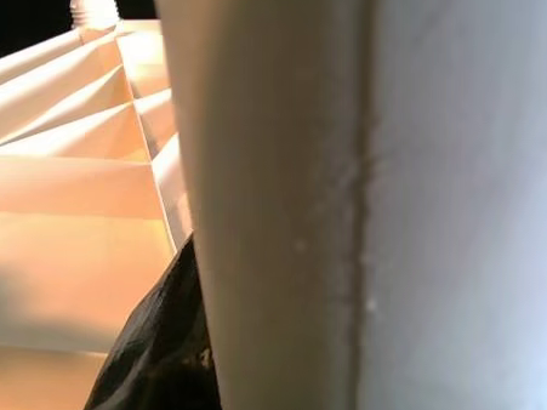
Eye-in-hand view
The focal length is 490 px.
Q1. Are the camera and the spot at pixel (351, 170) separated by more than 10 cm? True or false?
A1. False

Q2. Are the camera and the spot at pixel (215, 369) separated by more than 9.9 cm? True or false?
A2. False

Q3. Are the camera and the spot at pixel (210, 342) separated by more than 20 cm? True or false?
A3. False

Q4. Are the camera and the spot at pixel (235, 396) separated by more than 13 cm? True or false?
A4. False

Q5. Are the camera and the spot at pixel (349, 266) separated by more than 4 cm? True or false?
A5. True

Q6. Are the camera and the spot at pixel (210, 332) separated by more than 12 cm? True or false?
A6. False

